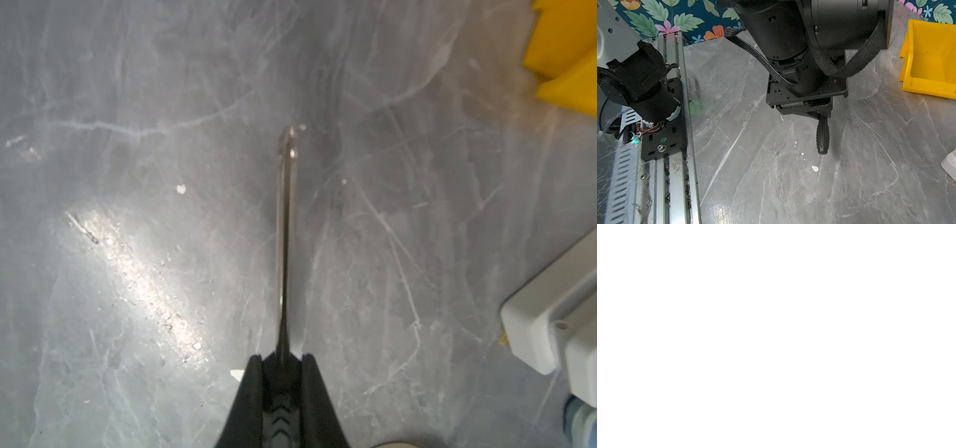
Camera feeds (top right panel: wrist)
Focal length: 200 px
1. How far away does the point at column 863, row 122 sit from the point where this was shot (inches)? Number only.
14.9
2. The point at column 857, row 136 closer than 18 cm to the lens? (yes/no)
no
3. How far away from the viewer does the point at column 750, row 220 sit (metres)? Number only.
0.311
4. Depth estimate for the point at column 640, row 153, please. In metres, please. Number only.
0.420
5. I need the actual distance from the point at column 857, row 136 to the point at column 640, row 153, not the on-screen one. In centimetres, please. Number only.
40.4
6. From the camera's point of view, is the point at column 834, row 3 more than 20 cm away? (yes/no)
no
